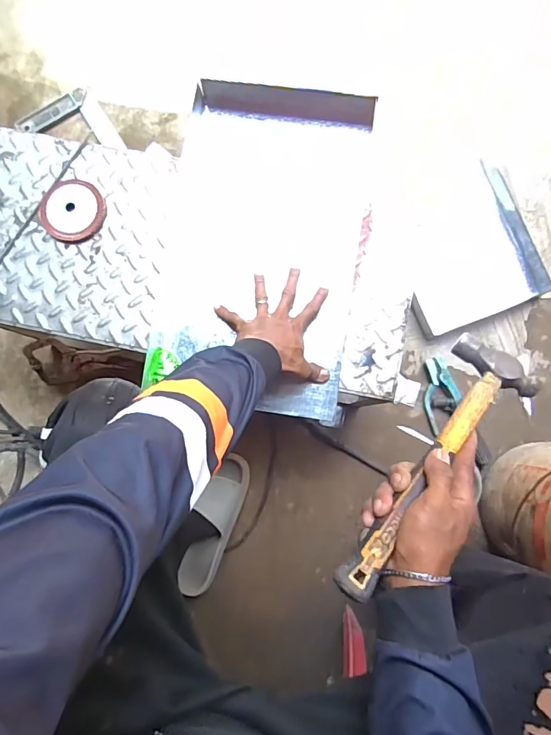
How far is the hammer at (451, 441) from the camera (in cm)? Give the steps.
Opposite edges: (495, 348), (364, 602)
Real size parallel to the image plane ≈ 28.4 cm
Size in the image = √((495 − 364)² + (602 − 348)²) = 286 px
Focal length ≈ 430 px
Distance = focal length × real size ÷ size in the image = 430 × 28.4 ÷ 286 = 42.7 cm
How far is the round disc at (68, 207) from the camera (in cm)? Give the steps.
Opposite edges: (38, 211), (106, 211)
Real size parallel to the image plane ≈ 10.2 cm
Size in the image = 106 − 38 = 68 px
Distance = focal length × real size ÷ size in the image = 430 × 10.2 ÷ 68 = 64.5 cm
